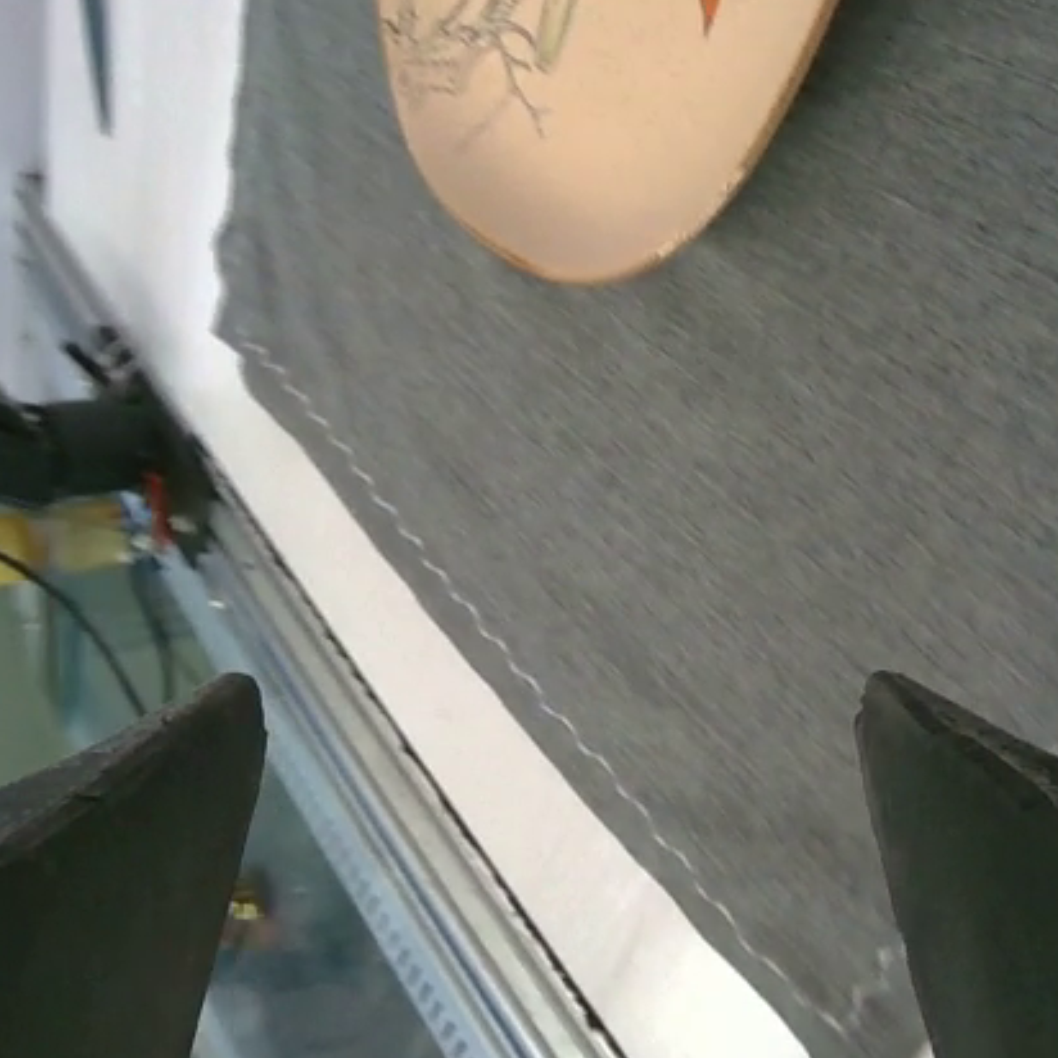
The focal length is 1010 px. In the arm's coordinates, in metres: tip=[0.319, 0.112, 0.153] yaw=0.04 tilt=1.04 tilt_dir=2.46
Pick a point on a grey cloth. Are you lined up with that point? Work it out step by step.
Grey cloth: at (936, 424)
Where the gripper would land, going straight down: (1038, 543)
Offset right in the image ≈ -0.029 m
Offset up in the image ≈ 0.025 m
Image right, in the arm's axes = (cos(yaw), sin(yaw)) = (cos(0.04), sin(0.04)) = (0.999, 0.040)
Image up, in the arm's axes = (-sin(yaw), cos(yaw)) = (-0.040, 0.999)
Move = offset right × image right + offset up × image up = -0.029 × (0.999, 0.040) + 0.025 × (-0.040, 0.999) = (-0.030, 0.024) m
Target = tip + move = (0.319, 0.112) + (-0.030, 0.024) = (0.289, 0.136) m
Length of the move = √((-0.030)² + 0.024²) = 0.038 m
Lined up (within 0.02 m)? 0.038 ≥ 0.02, so no
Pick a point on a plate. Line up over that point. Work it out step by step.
Plate: at (589, 106)
Where the gripper would land, going straight down: (1038, 543)
Offset right in the image ≈ -0.147 m
Offset up in the image ≈ 0.110 m
Image right, in the arm's axes = (cos(yaw), sin(yaw)) = (cos(0.04), sin(0.04)) = (0.999, 0.040)
Image up, in the arm's axes = (-sin(yaw), cos(yaw)) = (-0.040, 0.999)
Move = offset right × image right + offset up × image up = -0.147 × (0.999, 0.040) + 0.110 × (-0.040, 0.999) = (-0.151, 0.104) m
Target = tip + move = (0.319, 0.112) + (-0.151, 0.104) = (0.168, 0.216) m
Length of the move = √((-0.151)² + 0.104²) = 0.183 m
Already lined up (within 0.02 m)? 0.183 ≥ 0.02, so no
